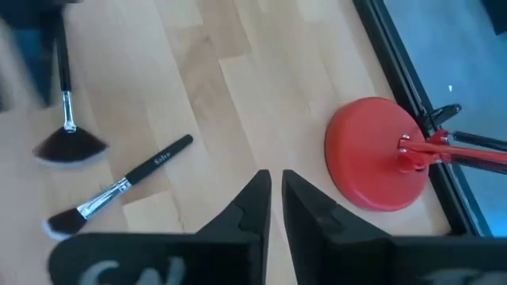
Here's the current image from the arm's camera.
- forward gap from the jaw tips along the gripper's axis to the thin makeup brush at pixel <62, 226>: 8 centimetres.
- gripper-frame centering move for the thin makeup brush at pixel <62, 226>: 18 centimetres to the left and 9 centimetres down.
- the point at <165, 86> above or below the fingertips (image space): Above.
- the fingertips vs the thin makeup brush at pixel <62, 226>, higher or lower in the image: Higher.
